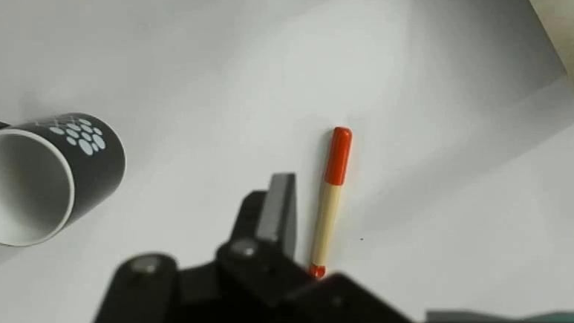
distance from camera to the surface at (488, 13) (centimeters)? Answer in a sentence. Seen from the camera, the surface at (488, 13) lies at a depth of 45.2 cm.
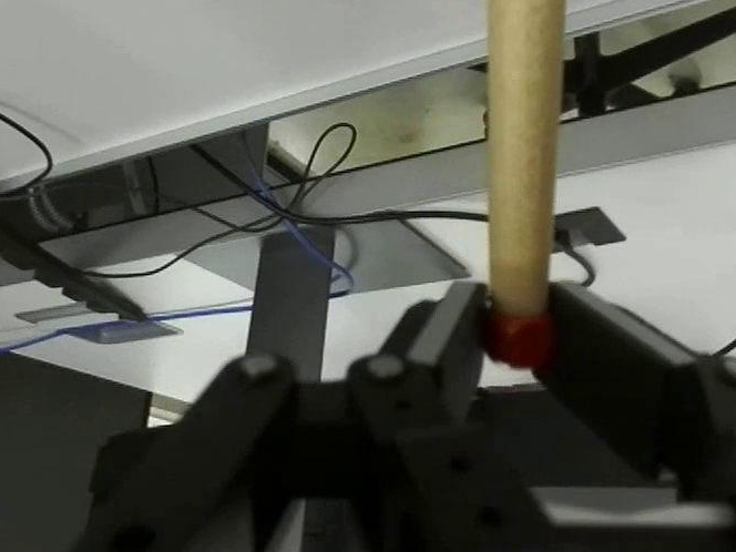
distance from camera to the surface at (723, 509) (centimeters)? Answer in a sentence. Seen from the camera, the surface at (723, 509) lies at a depth of 9.5 cm.
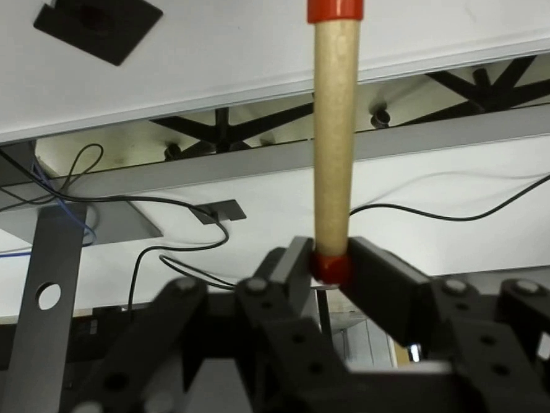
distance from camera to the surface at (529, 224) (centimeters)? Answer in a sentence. Seen from the camera, the surface at (529, 224) lies at a depth of 84.3 cm.
